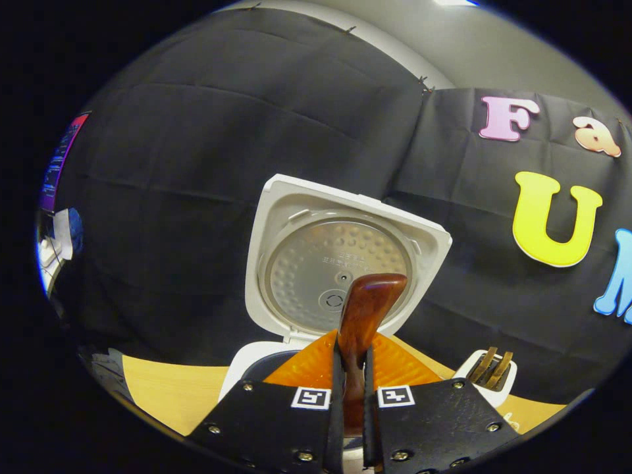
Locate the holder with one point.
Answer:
(488, 378)

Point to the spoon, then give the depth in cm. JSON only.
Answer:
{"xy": [359, 316], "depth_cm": 9.6}

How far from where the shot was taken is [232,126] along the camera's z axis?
2.165ft

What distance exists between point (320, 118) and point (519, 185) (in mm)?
817

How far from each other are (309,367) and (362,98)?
1.082 meters

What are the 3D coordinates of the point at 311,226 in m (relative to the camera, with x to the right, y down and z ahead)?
(-0.005, -0.012, 0.227)

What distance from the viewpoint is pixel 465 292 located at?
0.552 metres

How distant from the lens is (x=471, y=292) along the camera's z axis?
0.535m

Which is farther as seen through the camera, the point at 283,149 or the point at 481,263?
the point at 283,149

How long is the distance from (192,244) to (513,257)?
3.706 ft

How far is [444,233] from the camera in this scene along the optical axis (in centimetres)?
22.6

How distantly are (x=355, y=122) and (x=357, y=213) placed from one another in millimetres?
820

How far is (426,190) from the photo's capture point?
2.413 feet

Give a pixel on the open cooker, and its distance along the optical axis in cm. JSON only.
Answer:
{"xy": [297, 224], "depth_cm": 22.3}

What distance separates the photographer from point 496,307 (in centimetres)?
45.1

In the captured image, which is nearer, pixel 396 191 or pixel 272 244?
pixel 272 244

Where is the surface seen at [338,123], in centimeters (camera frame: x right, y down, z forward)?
(7.4, -55.5, 79.2)

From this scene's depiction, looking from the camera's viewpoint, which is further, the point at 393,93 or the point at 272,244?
the point at 393,93

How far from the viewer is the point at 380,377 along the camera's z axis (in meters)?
0.076

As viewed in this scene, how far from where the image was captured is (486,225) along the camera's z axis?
52.6 centimetres
